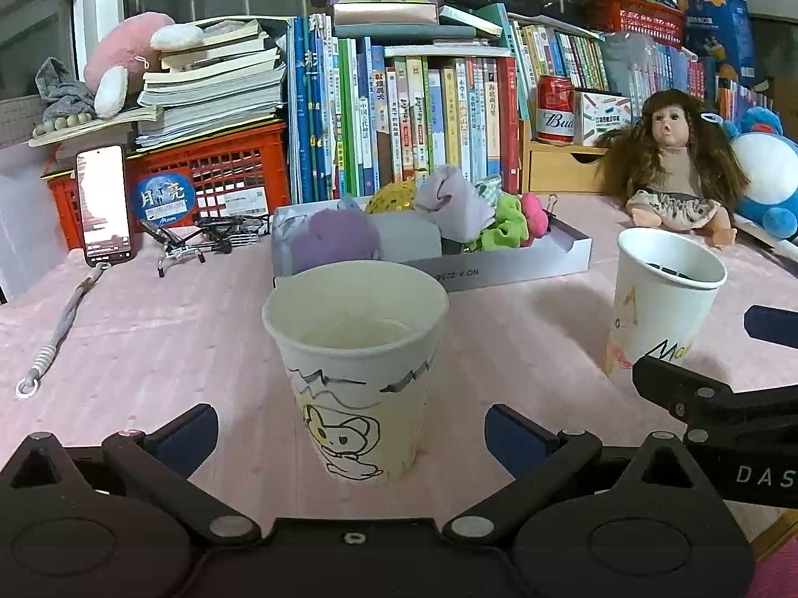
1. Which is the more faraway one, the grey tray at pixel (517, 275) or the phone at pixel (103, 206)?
phone
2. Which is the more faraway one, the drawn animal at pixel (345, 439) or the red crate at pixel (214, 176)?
red crate
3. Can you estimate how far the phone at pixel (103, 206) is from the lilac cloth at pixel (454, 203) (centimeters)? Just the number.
44.9
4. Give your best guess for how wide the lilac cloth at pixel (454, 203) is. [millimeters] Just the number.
72
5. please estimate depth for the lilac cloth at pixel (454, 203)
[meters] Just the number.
0.342
